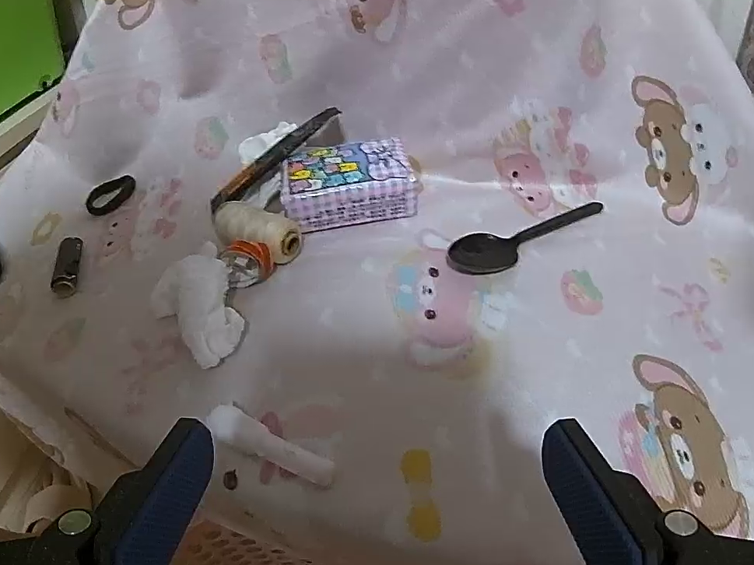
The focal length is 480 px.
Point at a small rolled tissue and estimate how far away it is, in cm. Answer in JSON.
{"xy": [274, 446], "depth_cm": 17.0}
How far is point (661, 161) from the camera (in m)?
0.261
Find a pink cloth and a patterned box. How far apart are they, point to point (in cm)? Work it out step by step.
Pink cloth: pixel (457, 41), depth ≈ 23.5 cm
Patterned box: pixel (352, 185), depth ≈ 25.0 cm
Gap in the image plane ≈ 10.0 cm
Depth gap = 25.0 − 23.5 = 1.5 cm
Distance = √(gap in the image plane² + depth gap²) = √(10.0² + 1.5²) = 10.1 cm
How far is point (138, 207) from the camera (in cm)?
30.4
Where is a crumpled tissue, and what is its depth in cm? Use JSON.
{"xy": [204, 306], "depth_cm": 20.4}
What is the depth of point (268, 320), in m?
0.220
